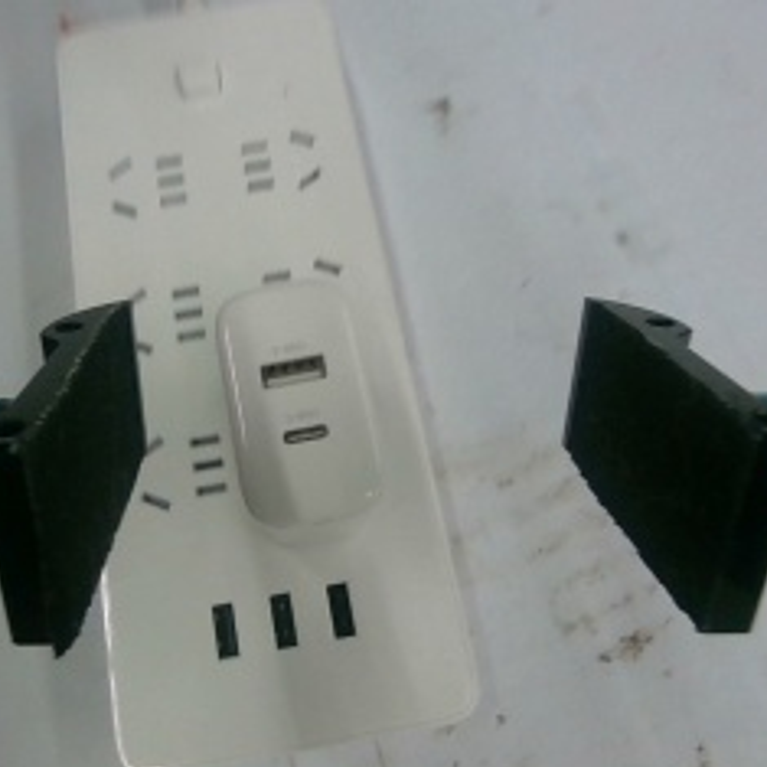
From the camera, how far is the white charger block? I need it in cm. Answer in JSON.
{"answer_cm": 18.2}

Ignore everything else; how wide is the white charger block? I need it in cm. Answer in JSON.
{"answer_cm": 3.5}

What does the white charger block measure lengthwise? I need it in cm. Answer in JSON.
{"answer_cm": 6.5}

